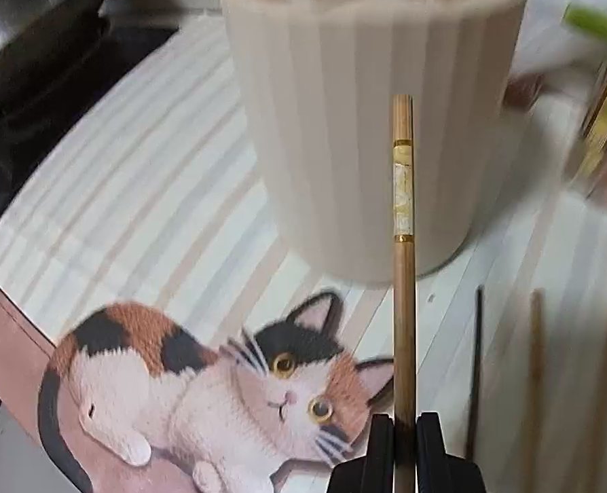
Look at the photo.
(1) Estimate the real-world distance between pixel <95, 307> and pixel <129, 323>.
Options: 4.3 cm | 8.7 cm | 17.6 cm
Solution: 4.3 cm
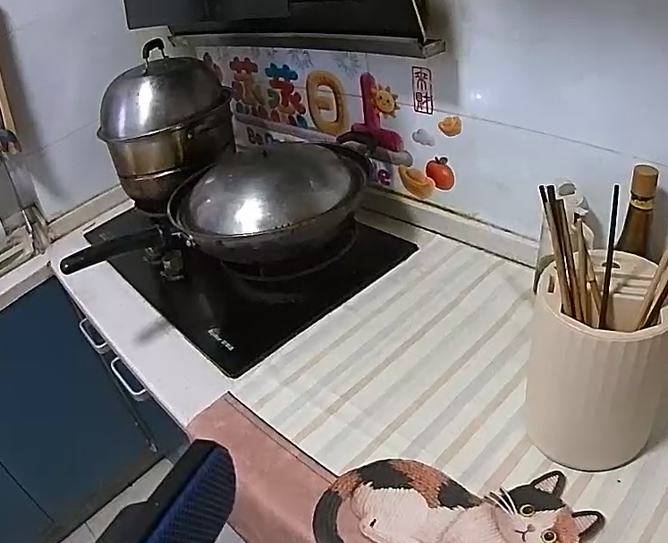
(2) Estimate the real-world distance between pixel <498, 210> and pixel <568, 255>.
Options: 66.2 cm | 27.0 cm | 17.3 cm | 42.3 cm
Solution: 42.3 cm
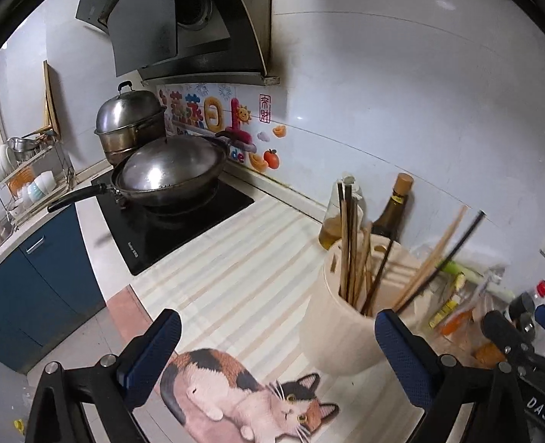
(3) Estimate the real-world distance between pixel <174, 374> and pixel <161, 266>.
Options: 25.8 cm | 16.2 cm
Solution: 25.8 cm
